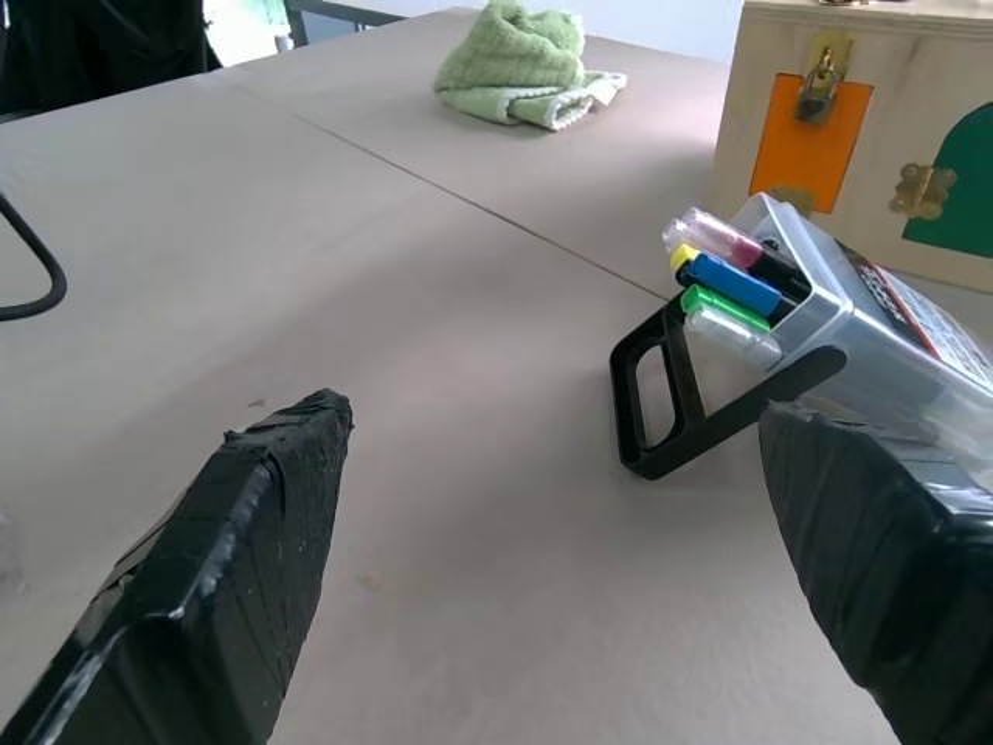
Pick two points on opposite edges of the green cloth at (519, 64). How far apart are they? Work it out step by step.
Actual span ~ 16.2 cm
Opposite edges: (452, 52), (624, 85)
Span in the image = sqrt((624 - 452)**2 + (85 - 52)**2) = 175 px
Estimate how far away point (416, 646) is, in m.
0.214
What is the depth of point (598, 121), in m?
0.550
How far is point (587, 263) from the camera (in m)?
0.381
